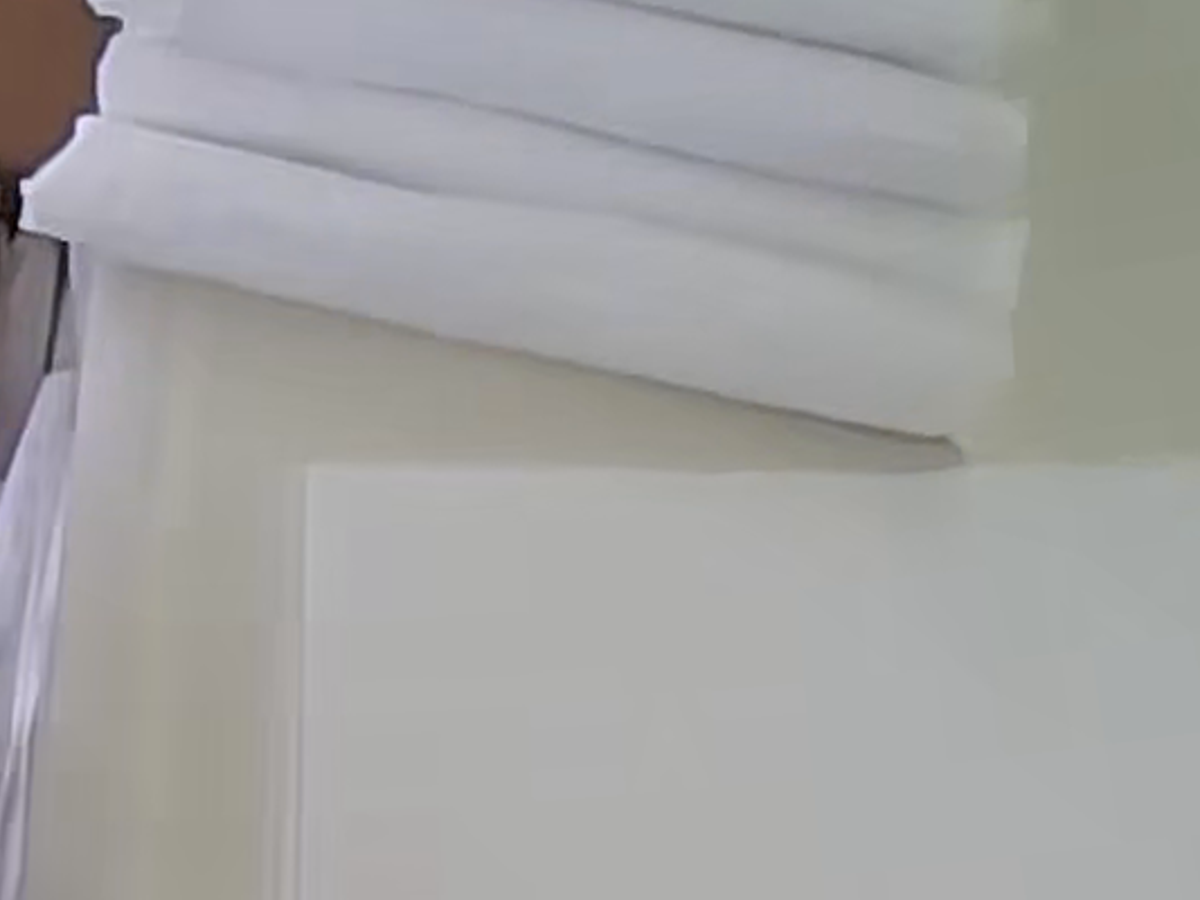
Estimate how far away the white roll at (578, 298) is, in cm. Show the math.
Opposite edges: (26, 179), (1006, 386)
Real size ≈ 31.5 cm
Size in pixels = √((1006 - 26)² + (386 - 179)²) = 1002 px
Focal length ≈ 1730 px
Distance from the camera = focal length × real size / size in pixels = 1730 × 31.5 / 1002 = 54.4 cm
